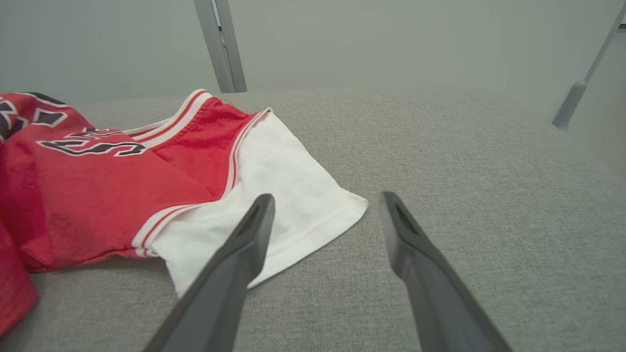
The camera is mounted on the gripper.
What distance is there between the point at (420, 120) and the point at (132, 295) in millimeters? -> 313
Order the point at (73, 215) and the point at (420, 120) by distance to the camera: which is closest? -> point at (73, 215)
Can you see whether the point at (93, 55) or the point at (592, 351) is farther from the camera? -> point at (93, 55)
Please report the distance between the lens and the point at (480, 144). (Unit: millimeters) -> 269
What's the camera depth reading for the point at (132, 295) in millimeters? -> 161
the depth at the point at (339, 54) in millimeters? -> 686
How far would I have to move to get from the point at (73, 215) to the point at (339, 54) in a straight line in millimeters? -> 661
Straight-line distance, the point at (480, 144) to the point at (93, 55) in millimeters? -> 882
